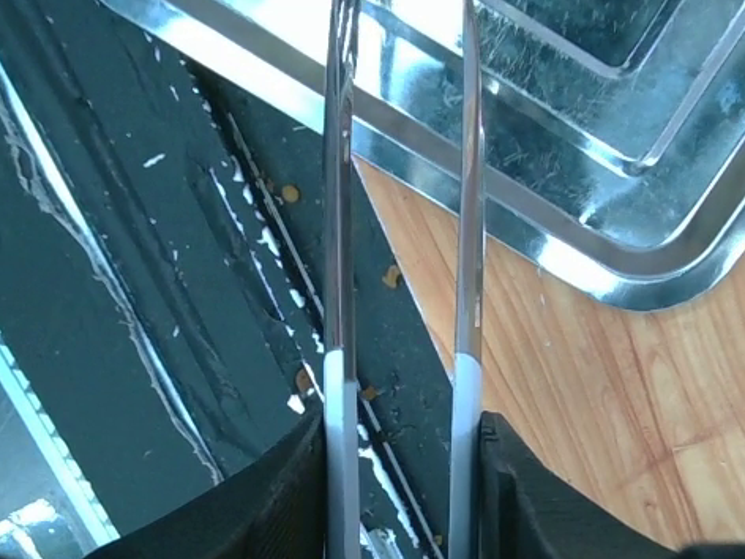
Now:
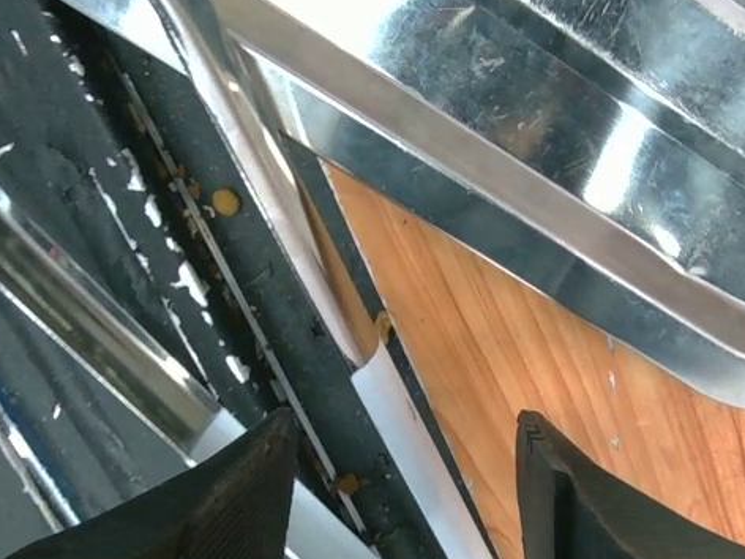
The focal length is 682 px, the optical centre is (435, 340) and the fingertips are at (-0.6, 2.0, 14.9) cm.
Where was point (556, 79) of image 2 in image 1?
[495, 107]
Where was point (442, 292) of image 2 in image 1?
[430, 243]
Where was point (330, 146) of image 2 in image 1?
[360, 147]
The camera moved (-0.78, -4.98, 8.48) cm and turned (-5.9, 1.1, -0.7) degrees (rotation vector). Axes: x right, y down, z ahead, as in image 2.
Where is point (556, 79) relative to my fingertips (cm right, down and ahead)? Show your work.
In image 1: (495, 107)
Lens distortion: small
With the camera's turn undone = (495, 107) rotated by (5.9, -1.1, 0.7) degrees = (487, 27)
Disparity in x = 487 - 556 = -69 px
Pixels from centre = 487 - 435 = 52 px
Depth = (focal length * move right - pixels from centre * move ahead) / disparity = (682 * (-0.78) - 52 * 8.48) / (-69) = (-531.96 - 440.96) / (-69) = -972.92 / (-69) = 14.1 cm
Right of the camera = (x - centre x) * depth / focal length = (556 - 435) * 14.1 / 682 = 2.5 cm
Down from the camera = (y - centre y) * depth / focal length = (79 - 340) * 14.1 / 682 = -5.4 cm
From the fingertips = (right, down, depth) - fingertips = (2.5, -5.4, 14.1) - (-0.6, 2.0, 14.9) = (3.1, -7.4, -0.8) cm
Between the fingers? no
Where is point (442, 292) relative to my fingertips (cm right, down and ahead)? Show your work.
In image 1: (430, 243)
Lens distortion: small
With the camera's turn undone = (430, 243) rotated by (5.9, -1.1, 0.7) degrees = (418, 170)
Disparity in y = 170 - 292 = -122 px
Pixels from centre = 170 - 340 = -170 px
Depth = (focal length * move down - pixels from centre * move ahead) / disparity = (682 * (-4.98) - (-170) * 8.48) / (-122) = (-3396.36 - (-1441.6)) / (-122) = -1954.76 / (-122) = 16.0 cm
Right of the camera = (x - centre x) * depth / focal length = (442 - 435) * 16.0 / 682 = 0.2 cm
Down from the camera = (y - centre y) * depth / focal length = (292 - 340) * 16.0 / 682 = -1.1 cm
From the fingertips = (right, down, depth) - fingertips = (0.2, -1.1, 16.0) - (-0.6, 2.0, 14.9) = (0.8, -3.1, 1.1) cm
Between the fingers? no
